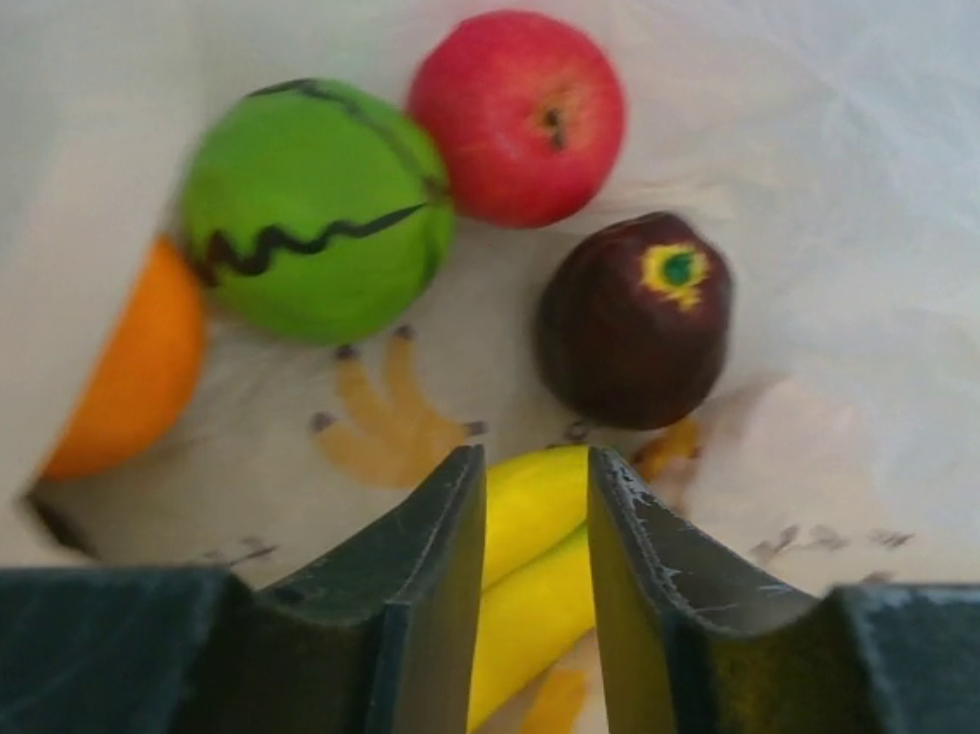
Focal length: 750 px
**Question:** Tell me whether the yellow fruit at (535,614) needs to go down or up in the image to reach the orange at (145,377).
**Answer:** Up

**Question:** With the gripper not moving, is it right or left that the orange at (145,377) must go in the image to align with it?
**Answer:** Right

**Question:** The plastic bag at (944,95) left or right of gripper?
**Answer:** Right

